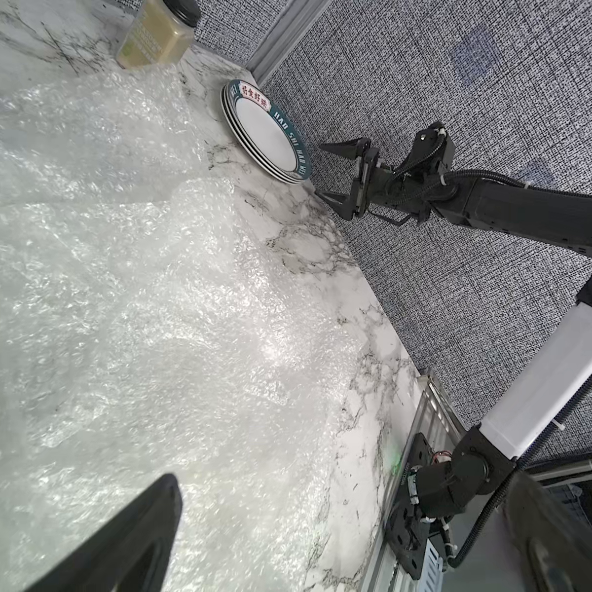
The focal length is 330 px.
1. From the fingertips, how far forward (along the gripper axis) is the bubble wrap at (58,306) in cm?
14.5
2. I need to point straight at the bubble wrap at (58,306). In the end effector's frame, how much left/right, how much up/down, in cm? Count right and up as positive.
(-19.6, -2.2)
